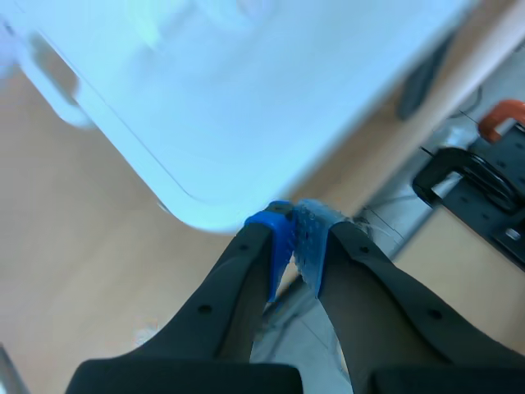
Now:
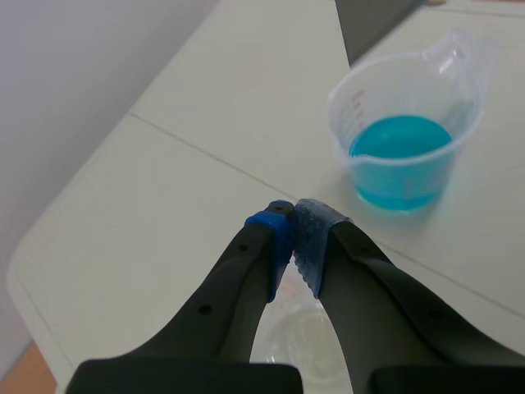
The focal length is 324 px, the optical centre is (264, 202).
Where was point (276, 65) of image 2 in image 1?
out of view
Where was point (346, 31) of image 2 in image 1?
out of view
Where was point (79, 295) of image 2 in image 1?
out of view
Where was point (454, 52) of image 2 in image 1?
out of view
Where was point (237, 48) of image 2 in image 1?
out of view
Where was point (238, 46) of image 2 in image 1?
out of view
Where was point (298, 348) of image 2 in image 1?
out of view
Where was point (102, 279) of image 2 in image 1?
out of view
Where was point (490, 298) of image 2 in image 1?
out of view
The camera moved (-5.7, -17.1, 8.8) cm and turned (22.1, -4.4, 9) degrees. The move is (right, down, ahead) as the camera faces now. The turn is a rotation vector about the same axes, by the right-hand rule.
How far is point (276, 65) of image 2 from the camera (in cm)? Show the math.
Same point in image 1: out of view, so can't triangulate
Depth ≈ 39.3 cm
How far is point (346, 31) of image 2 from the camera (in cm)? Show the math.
Same point in image 1: out of view, so can't triangulate
Depth ≈ 37.5 cm
